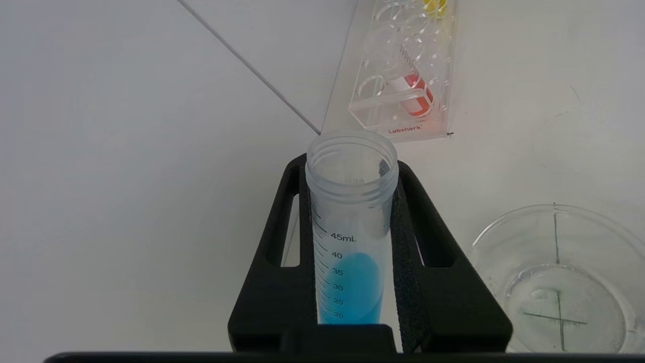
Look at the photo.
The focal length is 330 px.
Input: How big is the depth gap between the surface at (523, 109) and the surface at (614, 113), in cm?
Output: Just about 4 centimeters.
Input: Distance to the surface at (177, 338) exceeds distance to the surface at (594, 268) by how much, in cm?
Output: Depth difference is 5 centimeters.
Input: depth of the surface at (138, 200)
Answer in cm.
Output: Estimated at 27 centimeters.
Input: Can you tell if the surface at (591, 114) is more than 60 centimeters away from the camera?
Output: No.
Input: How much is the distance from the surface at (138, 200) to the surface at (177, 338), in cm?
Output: 12 centimeters
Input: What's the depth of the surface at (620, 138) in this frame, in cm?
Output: 26 centimeters from the camera.
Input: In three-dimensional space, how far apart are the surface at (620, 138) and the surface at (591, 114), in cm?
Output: About 3 centimeters, straight-line.
